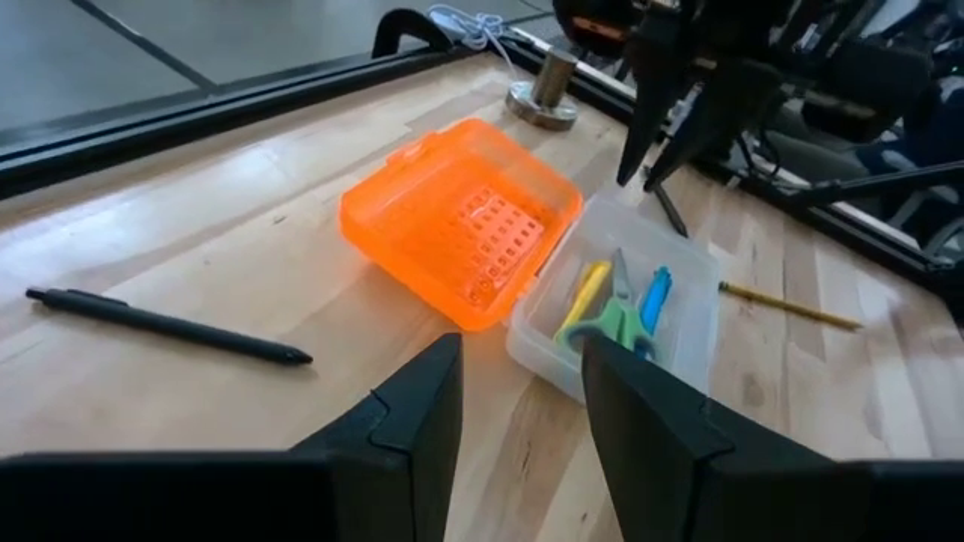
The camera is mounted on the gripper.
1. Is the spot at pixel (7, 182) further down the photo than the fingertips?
No.
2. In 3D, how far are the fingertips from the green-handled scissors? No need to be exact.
roughly 259 mm
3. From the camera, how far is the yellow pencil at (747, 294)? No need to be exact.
Approximately 481 mm.
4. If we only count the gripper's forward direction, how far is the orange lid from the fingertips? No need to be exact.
303 mm forward.
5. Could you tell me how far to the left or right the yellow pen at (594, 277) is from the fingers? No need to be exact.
77 mm right, more or less.
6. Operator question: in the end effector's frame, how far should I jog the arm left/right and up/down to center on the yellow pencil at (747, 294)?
It's 249 mm right and 126 mm down in the gripper's frame.
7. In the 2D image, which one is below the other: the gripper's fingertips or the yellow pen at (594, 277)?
The gripper's fingertips appear below the yellow pen at (594, 277) in the 2D image.
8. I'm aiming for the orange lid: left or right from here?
Looks like left.
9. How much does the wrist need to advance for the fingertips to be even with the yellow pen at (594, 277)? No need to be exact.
The yellow pen at (594, 277) is 274 mm ahead.
